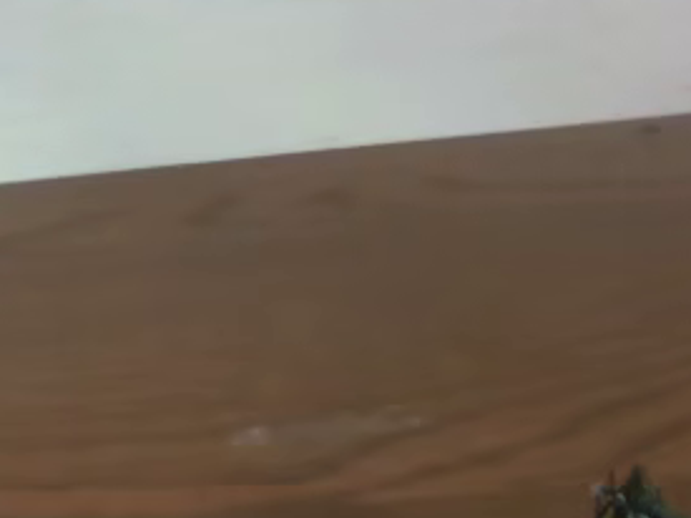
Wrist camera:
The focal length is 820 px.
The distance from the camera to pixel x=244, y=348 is 404 mm.
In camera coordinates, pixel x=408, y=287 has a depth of 451 mm.
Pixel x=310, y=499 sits 318 mm from the camera.
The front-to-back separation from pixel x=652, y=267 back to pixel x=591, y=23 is 154 mm.
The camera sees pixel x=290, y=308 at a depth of 435 mm.
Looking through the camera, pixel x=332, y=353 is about 399 mm away.
